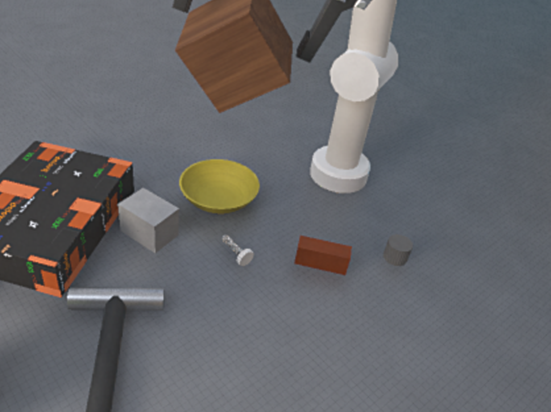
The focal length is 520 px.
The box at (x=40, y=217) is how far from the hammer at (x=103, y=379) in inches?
9.1 inches
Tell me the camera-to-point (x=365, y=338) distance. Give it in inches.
24.8 inches
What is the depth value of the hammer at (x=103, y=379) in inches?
20.3 inches
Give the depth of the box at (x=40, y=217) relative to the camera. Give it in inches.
24.8 inches
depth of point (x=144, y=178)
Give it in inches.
31.7 inches
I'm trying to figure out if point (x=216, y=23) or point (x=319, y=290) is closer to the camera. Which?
Point (x=216, y=23)
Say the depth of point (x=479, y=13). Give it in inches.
61.0 inches
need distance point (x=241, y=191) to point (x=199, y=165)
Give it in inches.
3.0 inches
